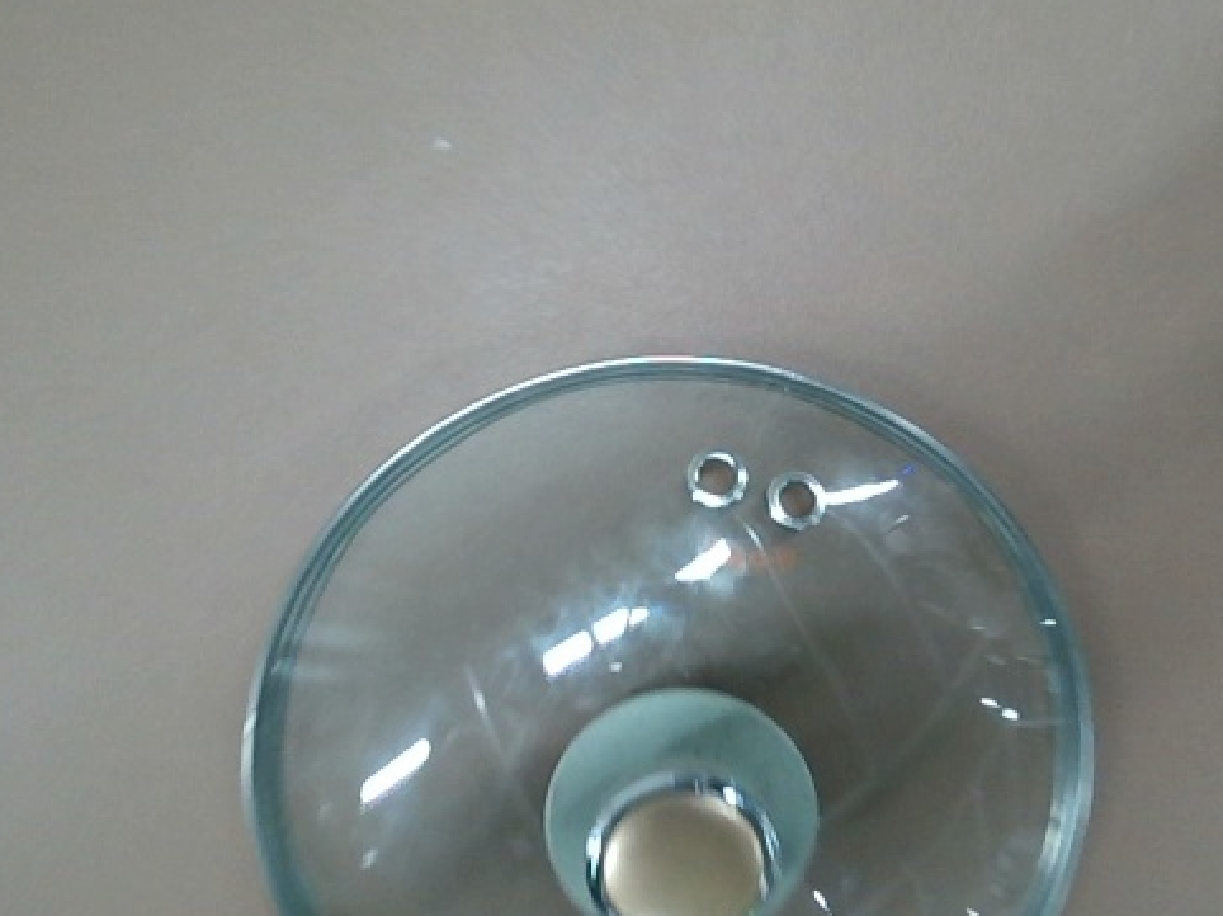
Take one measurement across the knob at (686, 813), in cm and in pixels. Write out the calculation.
Physical size ≈ 6.8 cm
Opposite edges: (585, 915), (777, 723)
Size in pixels = √((777 - 585)² + (915 - 723)²) = 272 px
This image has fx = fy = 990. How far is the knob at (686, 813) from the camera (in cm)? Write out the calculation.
Depth = focal length · physical size / size in pixels = 990 · 6.8 / 272 = 24.8 cm
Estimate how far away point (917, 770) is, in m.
0.286
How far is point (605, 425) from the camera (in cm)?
26.6
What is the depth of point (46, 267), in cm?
25.2
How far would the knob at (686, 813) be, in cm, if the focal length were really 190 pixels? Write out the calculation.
Depth = focal length · physical size / size in pixels = 190 · 6.8 / 272 = 4.8 cm
